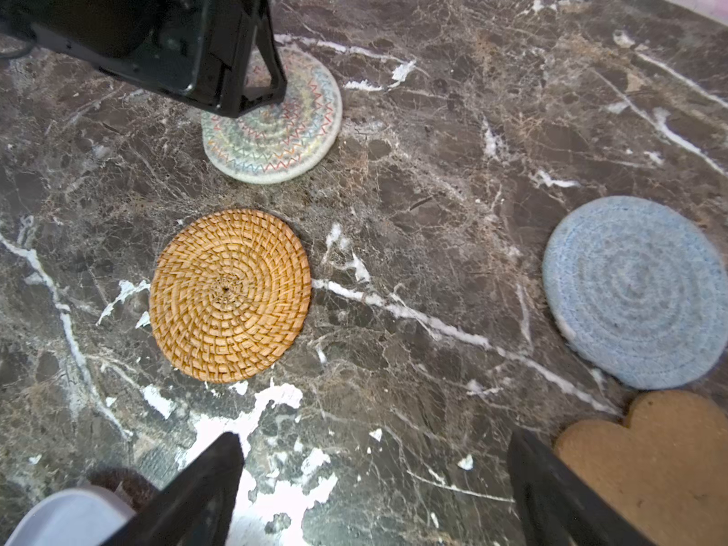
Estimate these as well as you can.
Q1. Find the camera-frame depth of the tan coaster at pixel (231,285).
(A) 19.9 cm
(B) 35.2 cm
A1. A

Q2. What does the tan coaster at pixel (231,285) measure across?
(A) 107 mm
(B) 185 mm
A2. A

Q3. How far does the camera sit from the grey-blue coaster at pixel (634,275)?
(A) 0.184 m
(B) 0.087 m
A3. A

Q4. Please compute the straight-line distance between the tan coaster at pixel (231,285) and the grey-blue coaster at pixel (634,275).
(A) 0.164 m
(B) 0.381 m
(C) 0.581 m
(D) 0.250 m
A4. D

